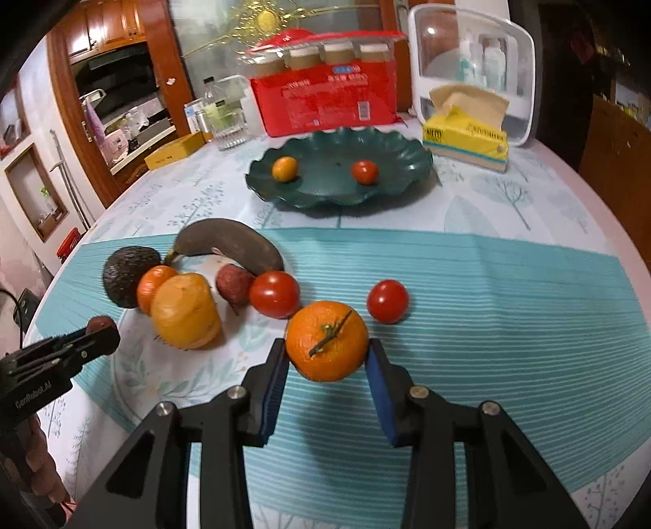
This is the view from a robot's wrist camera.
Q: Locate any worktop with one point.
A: (488, 326)
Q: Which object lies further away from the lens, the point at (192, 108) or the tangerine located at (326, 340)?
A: The point at (192, 108), by depth.
